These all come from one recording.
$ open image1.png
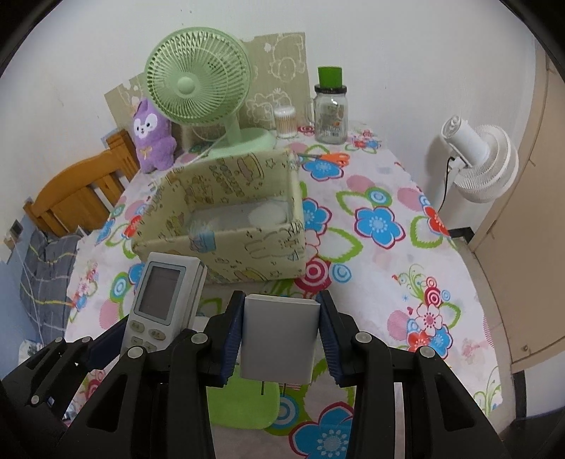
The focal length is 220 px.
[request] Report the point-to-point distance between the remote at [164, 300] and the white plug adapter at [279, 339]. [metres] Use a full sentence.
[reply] The real-world distance between the remote at [164, 300] and the white plug adapter at [279, 339] is approximately 0.074 m.
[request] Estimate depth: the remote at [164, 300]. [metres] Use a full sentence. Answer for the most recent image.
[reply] In camera coordinates, the remote at [164, 300] has a depth of 0.118 m.
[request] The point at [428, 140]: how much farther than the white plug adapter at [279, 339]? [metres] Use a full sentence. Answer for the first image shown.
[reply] The depth gap between the white plug adapter at [279, 339] and the farther point at [428, 140] is 0.482 m.
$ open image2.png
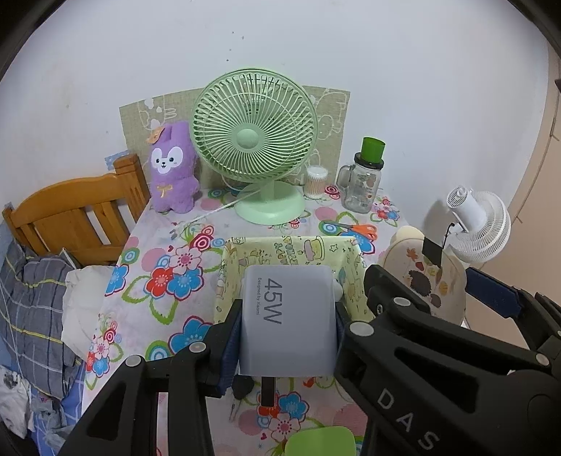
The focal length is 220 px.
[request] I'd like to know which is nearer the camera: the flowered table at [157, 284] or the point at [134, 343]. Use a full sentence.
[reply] In the comparison between the flowered table at [157, 284] and the point at [134, 343], the closer to the camera is the point at [134, 343].
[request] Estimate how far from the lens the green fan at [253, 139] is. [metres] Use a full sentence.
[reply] Along the camera's viewing axis, the green fan at [253, 139] is 0.328 m out.
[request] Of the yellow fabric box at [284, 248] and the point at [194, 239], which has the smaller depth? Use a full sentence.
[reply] Weighing the yellow fabric box at [284, 248] against the point at [194, 239] for camera distance, the nearer is the yellow fabric box at [284, 248].
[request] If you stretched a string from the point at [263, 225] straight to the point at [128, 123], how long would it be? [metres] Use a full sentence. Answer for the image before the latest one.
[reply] The straight-line distance between the point at [263, 225] and the point at [128, 123] is 0.587 m.
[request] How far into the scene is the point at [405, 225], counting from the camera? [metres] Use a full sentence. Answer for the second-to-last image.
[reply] The estimated depth of the point at [405, 225] from the camera is 0.299 m.
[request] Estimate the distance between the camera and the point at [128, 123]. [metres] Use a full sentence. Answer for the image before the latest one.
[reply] The estimated depth of the point at [128, 123] from the camera is 0.478 m.
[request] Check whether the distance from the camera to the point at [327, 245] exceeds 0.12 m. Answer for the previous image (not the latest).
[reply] yep
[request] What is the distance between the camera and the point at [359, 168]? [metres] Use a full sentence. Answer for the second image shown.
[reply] The depth of the point at [359, 168] is 0.480 m.
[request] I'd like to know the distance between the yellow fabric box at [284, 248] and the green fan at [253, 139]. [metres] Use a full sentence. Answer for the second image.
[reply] The estimated distance from the green fan at [253, 139] to the yellow fabric box at [284, 248] is 0.175 m.
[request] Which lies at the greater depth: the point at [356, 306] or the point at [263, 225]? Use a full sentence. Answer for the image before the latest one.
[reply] Of the point at [356, 306] and the point at [263, 225], the one farther from the camera is the point at [263, 225].
